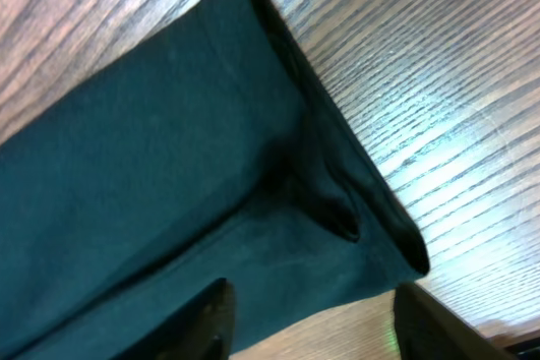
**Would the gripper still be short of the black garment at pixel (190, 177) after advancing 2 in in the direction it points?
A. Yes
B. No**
A

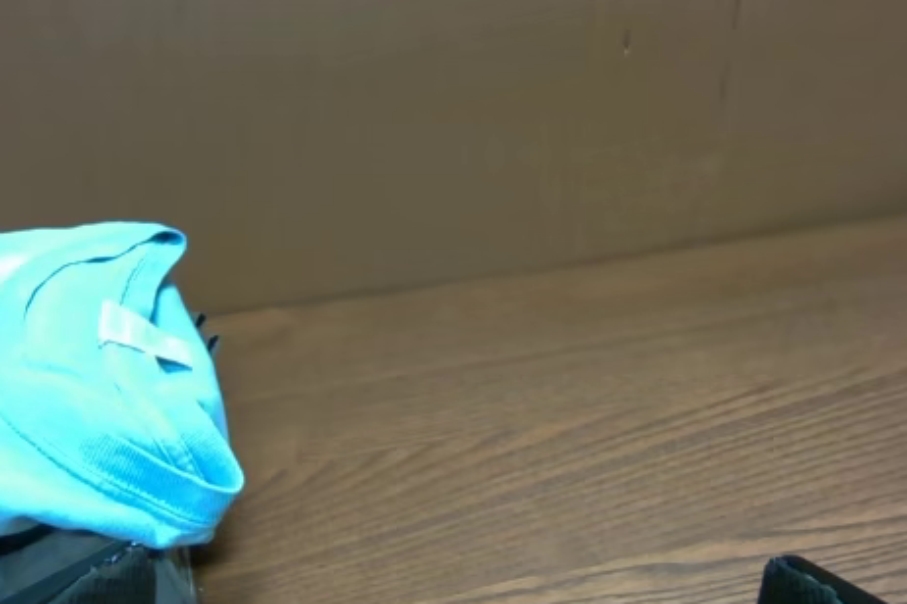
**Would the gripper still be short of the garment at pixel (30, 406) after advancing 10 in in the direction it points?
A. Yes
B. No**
B

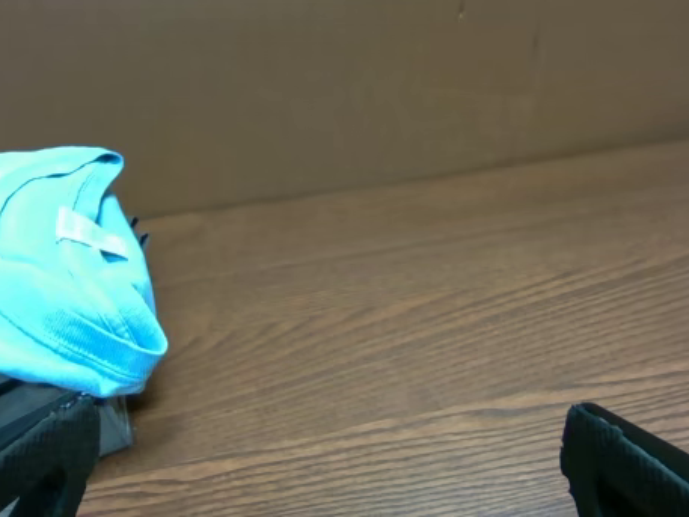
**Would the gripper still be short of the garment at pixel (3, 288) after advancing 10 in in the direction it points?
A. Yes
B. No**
B

